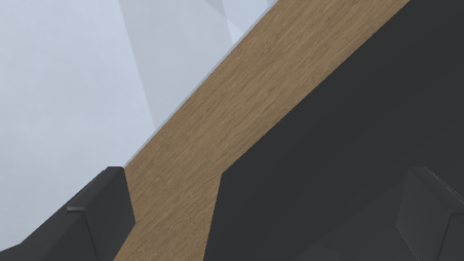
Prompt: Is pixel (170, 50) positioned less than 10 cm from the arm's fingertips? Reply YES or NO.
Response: NO

